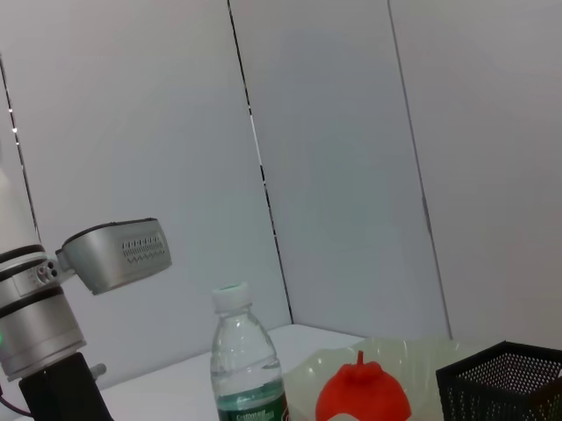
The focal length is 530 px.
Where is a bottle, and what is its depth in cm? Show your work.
Pixel: (247, 373)
Endpoints: (211, 359), (274, 350)
Size in the image = sqrt((274 - 211)**2 + (359 - 350)**2) = 64 px
Real size ~ 5.3 cm
Distance from the camera = focal length * real size / size in the image = 530 * 5.3 / 64 = 43.9 cm
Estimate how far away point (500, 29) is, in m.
0.553
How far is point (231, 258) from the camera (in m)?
0.978
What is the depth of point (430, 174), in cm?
66.8
